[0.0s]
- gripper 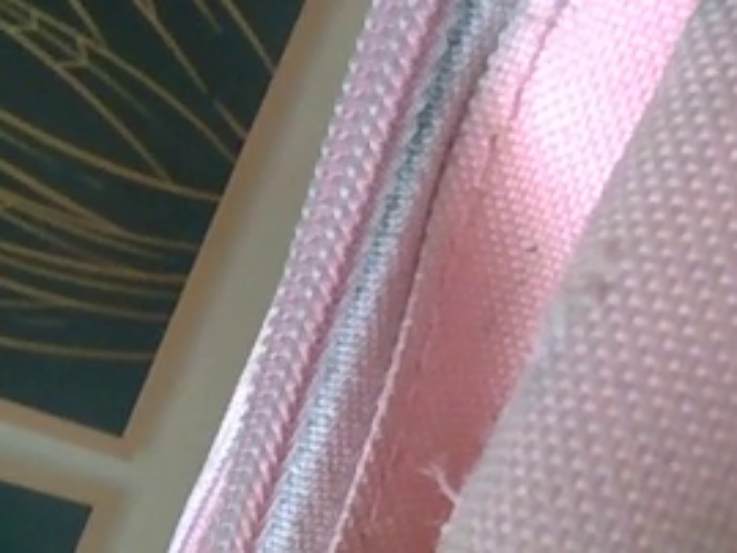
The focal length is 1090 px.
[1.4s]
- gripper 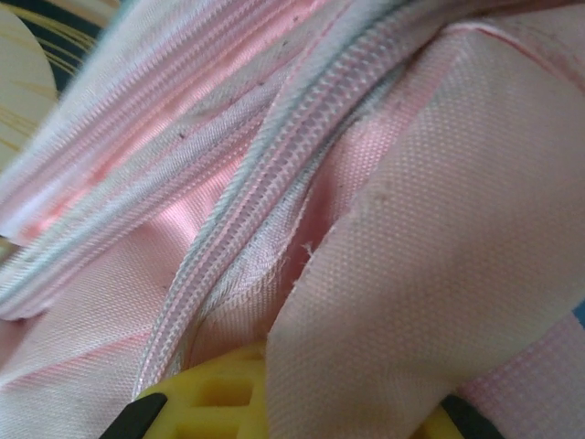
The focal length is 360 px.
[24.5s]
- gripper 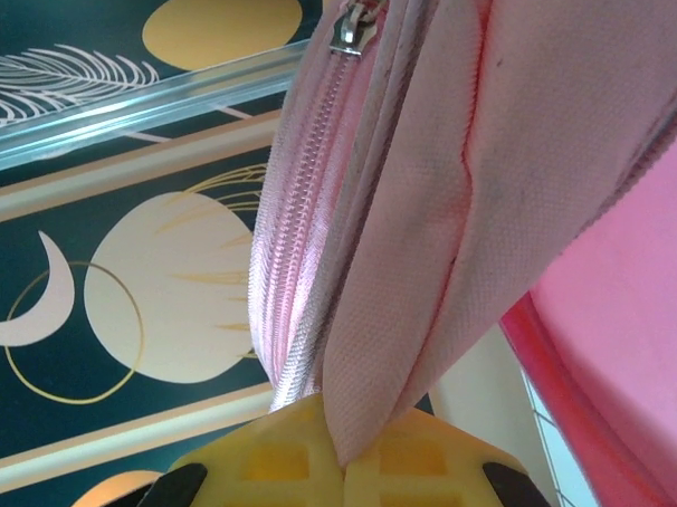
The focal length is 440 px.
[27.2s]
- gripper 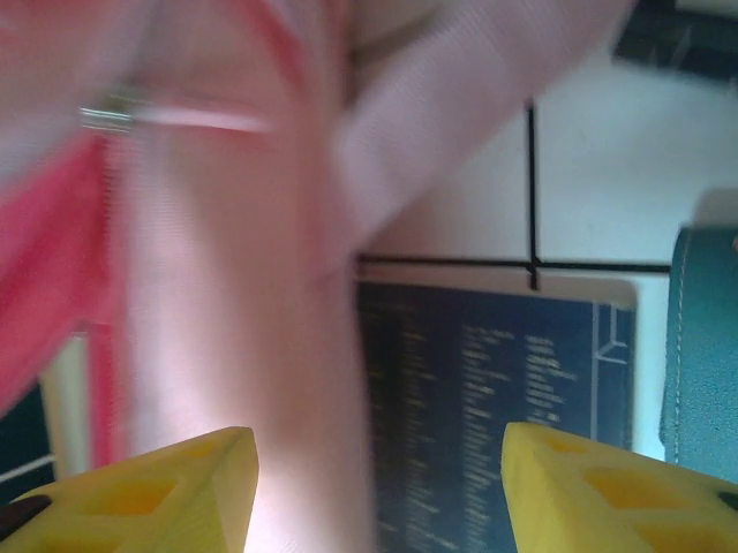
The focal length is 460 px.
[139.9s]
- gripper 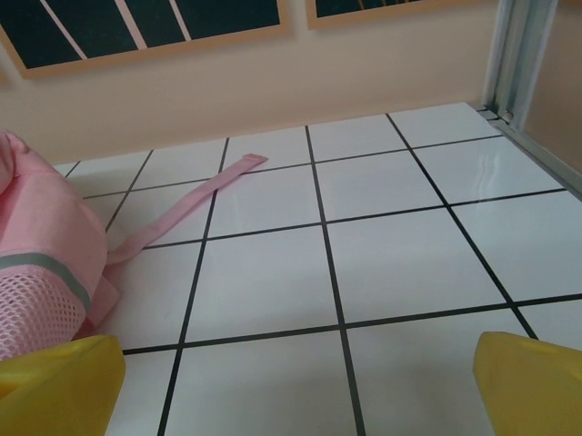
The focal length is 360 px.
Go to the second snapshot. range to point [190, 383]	7 centimetres
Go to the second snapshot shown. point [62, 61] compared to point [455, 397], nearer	point [455, 397]
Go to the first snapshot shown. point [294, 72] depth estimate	69 centimetres
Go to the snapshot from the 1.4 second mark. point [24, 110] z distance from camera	45 centimetres
